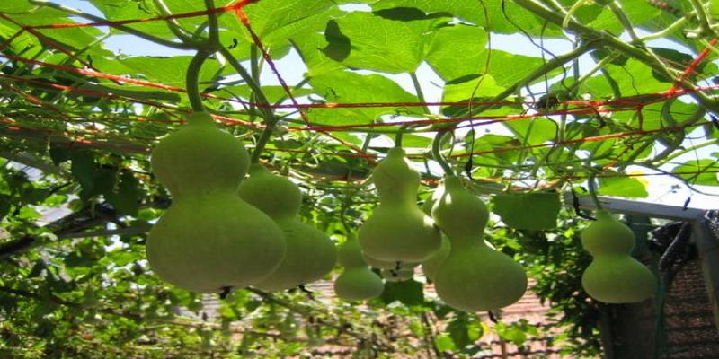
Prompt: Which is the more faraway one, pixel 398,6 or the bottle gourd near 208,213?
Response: Pixel 398,6.

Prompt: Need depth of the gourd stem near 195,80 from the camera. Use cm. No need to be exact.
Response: 184 cm.

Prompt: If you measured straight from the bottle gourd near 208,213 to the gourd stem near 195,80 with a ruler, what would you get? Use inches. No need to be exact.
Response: 9 in.

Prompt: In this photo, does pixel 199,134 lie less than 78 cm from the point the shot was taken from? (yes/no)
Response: No.

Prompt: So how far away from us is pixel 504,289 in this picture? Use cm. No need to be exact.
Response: 212 cm.

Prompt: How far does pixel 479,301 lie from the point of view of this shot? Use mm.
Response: 2114 mm.

